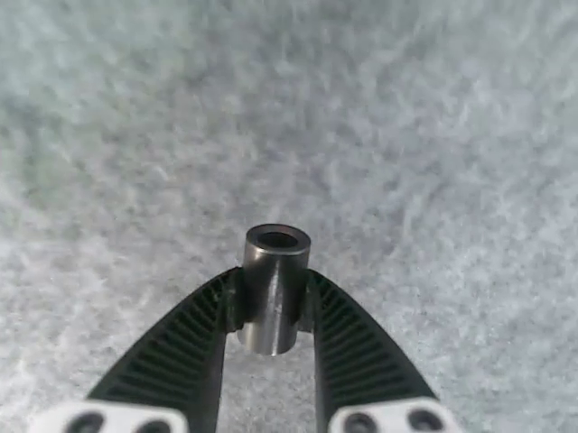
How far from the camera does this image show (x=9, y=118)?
0.131 m

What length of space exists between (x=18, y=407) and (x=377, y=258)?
0.171 m

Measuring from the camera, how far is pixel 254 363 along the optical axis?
0.541ft

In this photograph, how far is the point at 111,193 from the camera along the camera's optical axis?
0.140m

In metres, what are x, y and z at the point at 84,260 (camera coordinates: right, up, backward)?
(-0.078, -0.016, -0.150)

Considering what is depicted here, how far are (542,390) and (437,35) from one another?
147mm

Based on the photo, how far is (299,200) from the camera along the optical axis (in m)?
0.139

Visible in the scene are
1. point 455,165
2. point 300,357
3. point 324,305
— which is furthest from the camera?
point 300,357

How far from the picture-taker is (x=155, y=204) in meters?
0.140

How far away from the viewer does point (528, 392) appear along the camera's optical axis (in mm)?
169

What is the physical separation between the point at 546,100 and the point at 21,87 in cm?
16.4

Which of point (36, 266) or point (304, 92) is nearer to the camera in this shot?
point (304, 92)

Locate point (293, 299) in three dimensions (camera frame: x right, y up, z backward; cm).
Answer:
(-0.1, -2.3, -11.6)

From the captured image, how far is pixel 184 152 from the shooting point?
0.133 metres

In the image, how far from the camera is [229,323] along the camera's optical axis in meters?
0.113

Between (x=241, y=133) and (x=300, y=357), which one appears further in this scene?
(x=300, y=357)

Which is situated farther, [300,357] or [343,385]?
[300,357]

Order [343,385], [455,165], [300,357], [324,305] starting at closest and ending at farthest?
[343,385]
[324,305]
[455,165]
[300,357]

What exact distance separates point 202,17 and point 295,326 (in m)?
0.095

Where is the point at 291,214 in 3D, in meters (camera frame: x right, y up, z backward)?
(-0.002, 0.001, -0.141)

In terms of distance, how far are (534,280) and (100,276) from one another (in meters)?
0.160

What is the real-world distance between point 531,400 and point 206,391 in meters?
0.151

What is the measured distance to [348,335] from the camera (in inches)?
3.91
